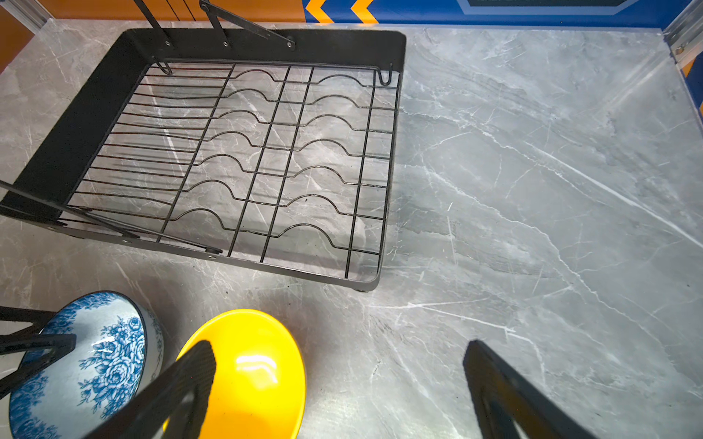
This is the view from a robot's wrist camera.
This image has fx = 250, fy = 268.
left/right distance from the fingertips to the dish rack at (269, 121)
Use millimeters.

For the dish rack: 100 mm to the left.

How far forward until the jaws are level with the blue-white floral bowl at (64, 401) (millimeters)?

Estimated 78 mm.

How far is it, along the gripper's heading, from the fingertips to the dish rack (millimeters)?

It's 306 mm.

Which way, up or down in its own camera frame, should the end effector shift to point directly at the blue-white floral bowl?

It's down.

What is the up/down distance the TCP must travel in the tool frame to align with the dish rack (millimeters)?

Moving 38 mm up aligns it.

Which way is the blue-white floral bowl from the fingertips, left or right, and how far (millimeters)?

271 mm to the left or so.

